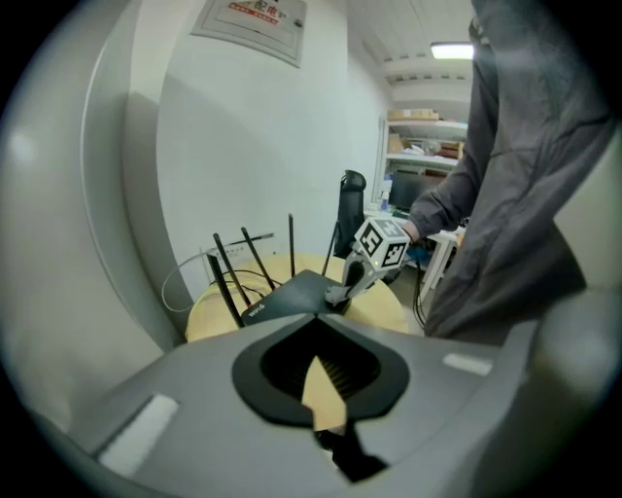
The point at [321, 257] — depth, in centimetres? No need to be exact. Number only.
63

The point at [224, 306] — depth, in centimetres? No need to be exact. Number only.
35

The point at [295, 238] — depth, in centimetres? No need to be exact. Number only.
77

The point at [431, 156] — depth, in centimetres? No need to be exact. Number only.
136

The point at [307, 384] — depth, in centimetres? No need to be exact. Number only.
20

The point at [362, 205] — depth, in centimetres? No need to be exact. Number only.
121

